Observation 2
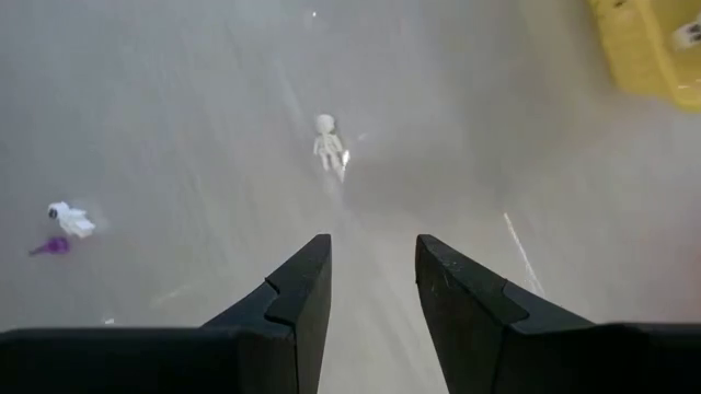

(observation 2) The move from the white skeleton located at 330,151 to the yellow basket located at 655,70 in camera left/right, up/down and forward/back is 0.139 m to the right, 0.025 m up and 0.076 m back.
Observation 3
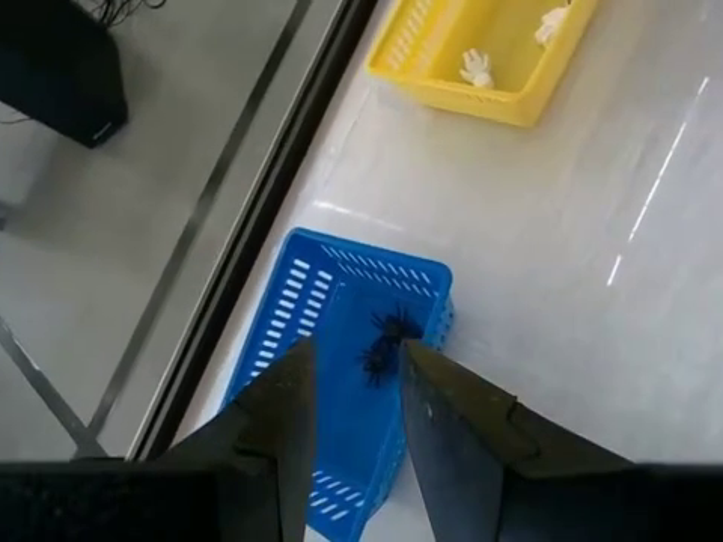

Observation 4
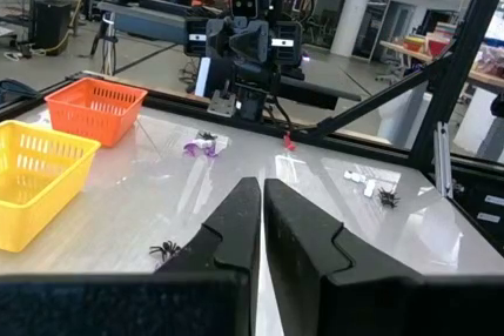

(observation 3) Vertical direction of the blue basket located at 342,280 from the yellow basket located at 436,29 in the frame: down
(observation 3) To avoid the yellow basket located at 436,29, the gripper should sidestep left.
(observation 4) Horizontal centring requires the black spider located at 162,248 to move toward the right.
